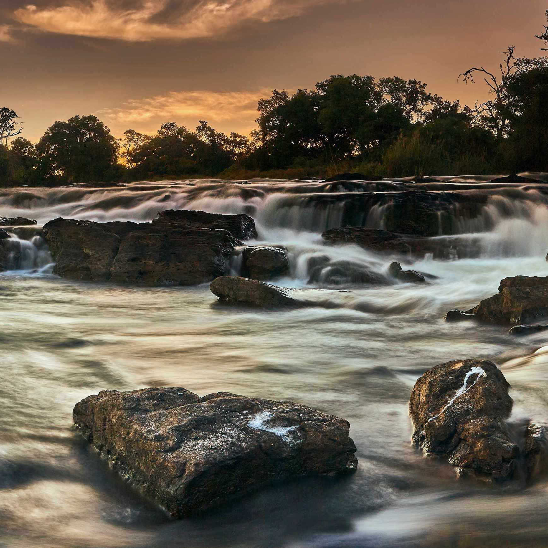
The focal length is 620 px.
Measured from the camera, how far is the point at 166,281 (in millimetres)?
10866

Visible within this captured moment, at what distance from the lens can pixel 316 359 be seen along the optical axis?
5883 millimetres

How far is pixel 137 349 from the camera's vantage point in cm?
638

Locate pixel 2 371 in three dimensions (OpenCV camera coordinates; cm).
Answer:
(-228, 82, 524)

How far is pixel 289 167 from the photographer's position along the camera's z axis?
151 feet

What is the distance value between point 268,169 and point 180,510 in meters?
45.9

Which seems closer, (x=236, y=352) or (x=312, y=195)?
(x=236, y=352)

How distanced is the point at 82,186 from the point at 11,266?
1384 centimetres

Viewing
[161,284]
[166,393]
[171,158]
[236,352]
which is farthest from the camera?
[171,158]

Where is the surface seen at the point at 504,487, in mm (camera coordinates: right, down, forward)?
(1124, 1045, 3057)

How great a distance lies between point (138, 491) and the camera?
9.96 ft

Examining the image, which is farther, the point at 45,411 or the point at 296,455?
the point at 45,411

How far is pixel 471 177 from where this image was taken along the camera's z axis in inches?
873

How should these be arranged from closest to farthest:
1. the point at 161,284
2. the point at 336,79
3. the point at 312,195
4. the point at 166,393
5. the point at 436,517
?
1. the point at 436,517
2. the point at 166,393
3. the point at 161,284
4. the point at 312,195
5. the point at 336,79

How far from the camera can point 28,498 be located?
301 cm

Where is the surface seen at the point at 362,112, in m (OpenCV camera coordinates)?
(6.68, -12.24, 46.99)

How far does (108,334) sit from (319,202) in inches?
362

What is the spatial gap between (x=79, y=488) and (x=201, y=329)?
4189mm

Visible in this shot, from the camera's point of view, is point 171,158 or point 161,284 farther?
point 171,158

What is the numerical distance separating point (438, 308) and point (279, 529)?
241 inches

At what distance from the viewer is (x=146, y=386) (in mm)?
4955

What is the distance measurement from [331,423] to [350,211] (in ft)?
39.3

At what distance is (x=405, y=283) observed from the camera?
10.4 metres
